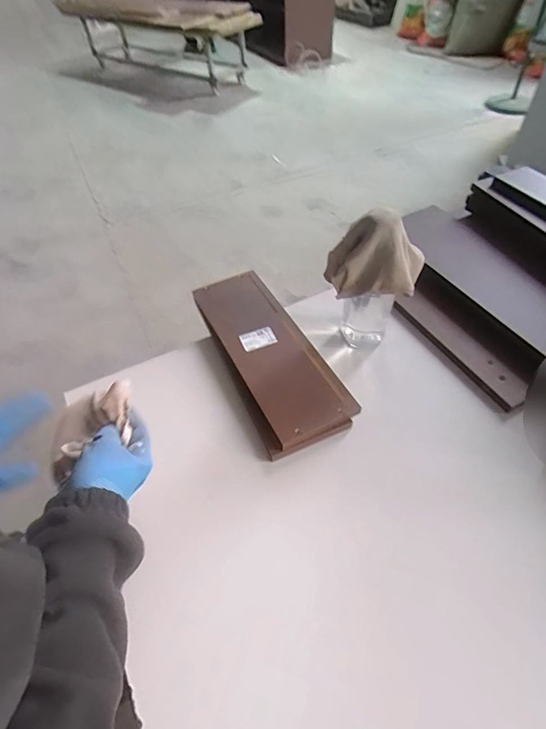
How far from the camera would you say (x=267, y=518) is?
65.4 cm

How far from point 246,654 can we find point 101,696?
39.7 cm

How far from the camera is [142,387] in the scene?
752 millimetres

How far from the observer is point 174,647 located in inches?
23.10

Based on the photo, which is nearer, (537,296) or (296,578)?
(296,578)

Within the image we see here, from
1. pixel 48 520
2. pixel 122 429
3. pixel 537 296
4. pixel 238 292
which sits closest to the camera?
pixel 48 520

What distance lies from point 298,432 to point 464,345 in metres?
0.36

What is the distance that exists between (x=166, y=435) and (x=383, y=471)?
14.66 inches

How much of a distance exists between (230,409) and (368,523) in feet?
0.94

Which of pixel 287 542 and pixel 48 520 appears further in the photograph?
pixel 287 542

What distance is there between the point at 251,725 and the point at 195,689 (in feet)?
0.30

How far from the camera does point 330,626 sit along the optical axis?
603mm

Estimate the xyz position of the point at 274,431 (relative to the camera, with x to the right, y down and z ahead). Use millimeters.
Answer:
(3, 102, 603)

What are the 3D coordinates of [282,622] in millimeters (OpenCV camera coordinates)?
(15, 398, 611)

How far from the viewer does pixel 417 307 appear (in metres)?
0.80

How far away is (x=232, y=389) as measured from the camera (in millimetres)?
688

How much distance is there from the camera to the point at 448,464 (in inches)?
23.91

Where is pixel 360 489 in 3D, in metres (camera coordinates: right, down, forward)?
(0.142, 0.203, 0.644)

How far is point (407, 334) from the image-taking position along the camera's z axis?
77.0 cm

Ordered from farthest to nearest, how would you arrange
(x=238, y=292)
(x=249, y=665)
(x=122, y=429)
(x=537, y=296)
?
(x=537, y=296) > (x=238, y=292) > (x=249, y=665) > (x=122, y=429)

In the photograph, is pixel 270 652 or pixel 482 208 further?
pixel 482 208

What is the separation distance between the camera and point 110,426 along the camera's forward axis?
44.0 centimetres

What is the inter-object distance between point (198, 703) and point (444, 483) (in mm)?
473
